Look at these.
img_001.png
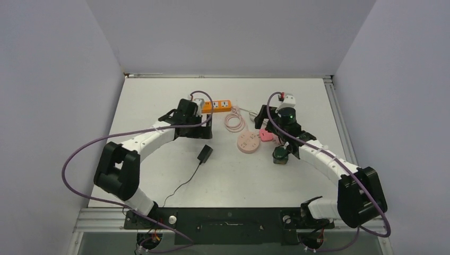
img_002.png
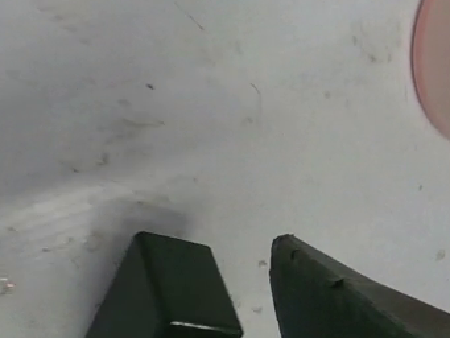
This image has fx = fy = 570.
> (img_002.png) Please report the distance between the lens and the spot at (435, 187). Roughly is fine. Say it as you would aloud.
Twenty-eight centimetres.
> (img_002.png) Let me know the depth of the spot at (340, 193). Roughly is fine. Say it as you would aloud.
Twenty-six centimetres.
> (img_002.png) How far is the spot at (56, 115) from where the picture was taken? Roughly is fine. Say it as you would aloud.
Twenty centimetres.
